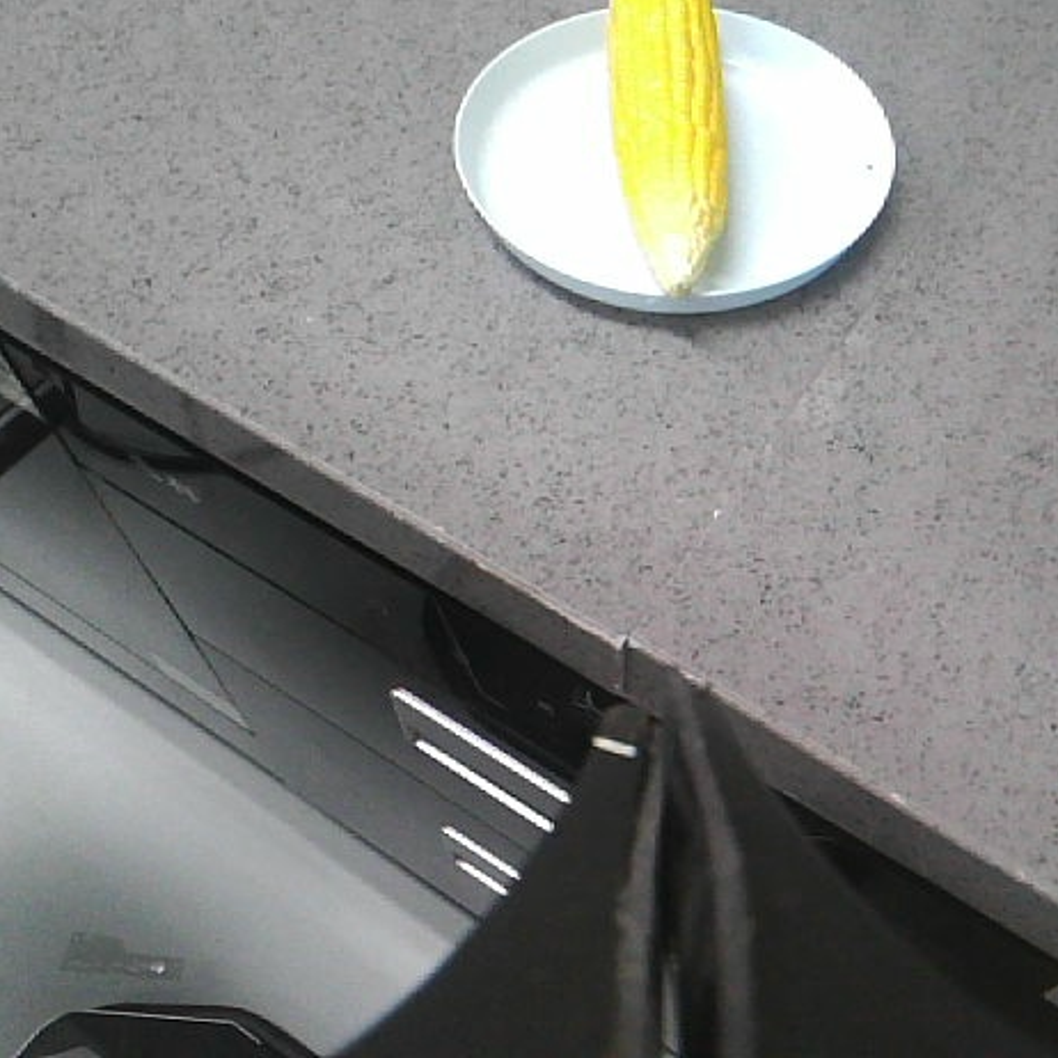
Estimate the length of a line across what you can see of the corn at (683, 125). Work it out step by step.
Actual span ~ 4.4 cm
Edge pixels: (615, 130), (725, 123)
Span in the image = sqrt((725 - 615)**2 + (130 - 123)**2) = 110 px
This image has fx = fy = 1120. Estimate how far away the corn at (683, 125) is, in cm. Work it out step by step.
Depth = focal length * actual span / span in the image = 1120 * 4.4 / 110 = 44.8 cm
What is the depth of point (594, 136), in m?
0.504
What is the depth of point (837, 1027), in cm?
6.3
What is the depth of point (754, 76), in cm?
52.7
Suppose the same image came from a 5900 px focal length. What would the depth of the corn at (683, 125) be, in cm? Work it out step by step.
Depth = focal length * actual span / span in the image = 5900 * 4.4 / 110 = 236.0 cm
